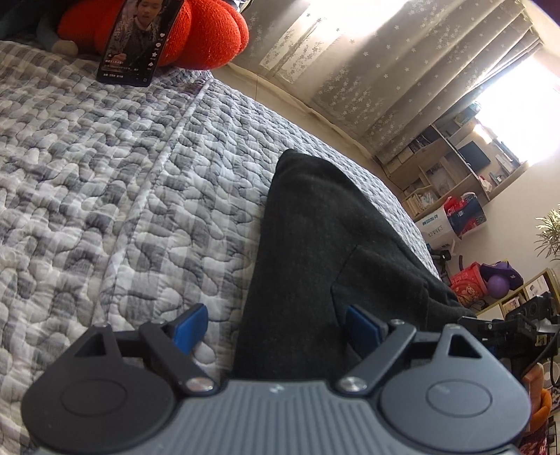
Question: Out of the garment at (315, 245) and the surface at (370, 84), which one is the farther away?
Answer: the surface at (370, 84)

Question: Tell me the depth offset from the quilt at (121, 182) to the surface at (191, 120). Give it in mm.
Answer: 82 millimeters

Question: For this image, determine the depth of the curtains at (402, 81). Give it in mm.
Answer: 1673 millimeters

Question: nearer the camera? the surface at (372, 335) or the surface at (305, 95)
Answer: the surface at (372, 335)

